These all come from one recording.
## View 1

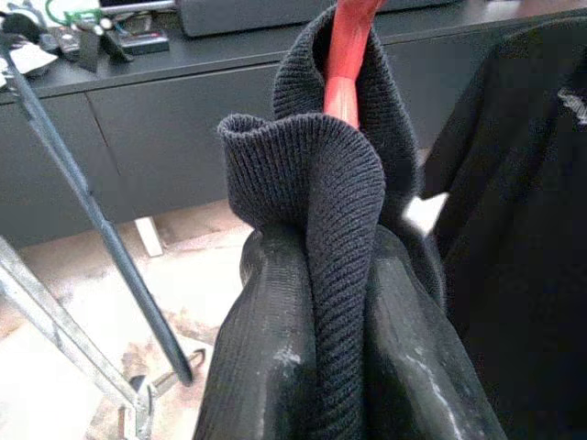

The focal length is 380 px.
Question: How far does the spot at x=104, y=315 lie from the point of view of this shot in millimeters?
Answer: Roughly 942 millimeters from the viewpoint.

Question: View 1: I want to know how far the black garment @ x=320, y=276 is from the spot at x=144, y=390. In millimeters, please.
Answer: It comes to 544 millimeters.

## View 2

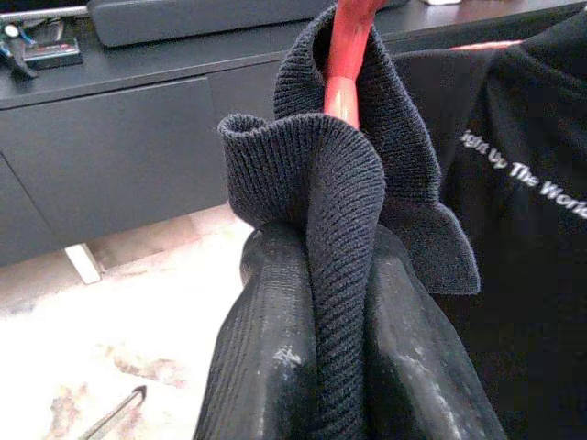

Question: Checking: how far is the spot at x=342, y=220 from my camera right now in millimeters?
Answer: About 66 millimeters.

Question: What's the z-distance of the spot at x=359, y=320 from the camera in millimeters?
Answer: Approximately 62 millimeters.

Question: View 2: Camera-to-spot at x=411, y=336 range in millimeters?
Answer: Maybe 57 millimeters.

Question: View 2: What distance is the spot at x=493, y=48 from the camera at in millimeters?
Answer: That's 275 millimeters.

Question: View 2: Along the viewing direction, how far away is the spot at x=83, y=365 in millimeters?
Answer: It's 846 millimeters away.

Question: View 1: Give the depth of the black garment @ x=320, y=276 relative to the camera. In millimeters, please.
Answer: About 64 millimeters from the camera.

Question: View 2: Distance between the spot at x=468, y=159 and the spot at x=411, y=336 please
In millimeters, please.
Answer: 283 millimeters or so.

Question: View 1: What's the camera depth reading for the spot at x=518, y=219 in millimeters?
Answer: The spot at x=518, y=219 sits about 387 millimeters away.

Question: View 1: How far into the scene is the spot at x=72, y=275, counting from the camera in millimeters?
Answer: It's about 1032 millimeters away.

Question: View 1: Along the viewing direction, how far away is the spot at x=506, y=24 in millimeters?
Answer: Roughly 892 millimeters from the viewpoint.

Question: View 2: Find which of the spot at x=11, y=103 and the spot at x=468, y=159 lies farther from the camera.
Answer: the spot at x=11, y=103

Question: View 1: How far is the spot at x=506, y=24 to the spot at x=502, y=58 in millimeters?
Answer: I get 642 millimeters.

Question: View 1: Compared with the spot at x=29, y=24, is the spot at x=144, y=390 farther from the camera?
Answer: no

